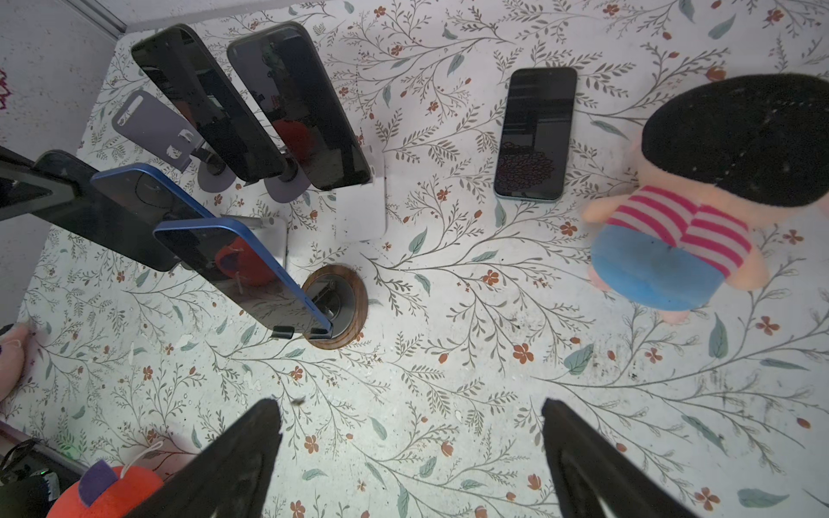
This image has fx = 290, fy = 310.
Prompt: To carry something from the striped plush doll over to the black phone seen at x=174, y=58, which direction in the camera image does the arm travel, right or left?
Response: Left

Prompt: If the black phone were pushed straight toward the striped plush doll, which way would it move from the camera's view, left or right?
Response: Right

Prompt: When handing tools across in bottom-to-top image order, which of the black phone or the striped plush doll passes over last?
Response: The black phone

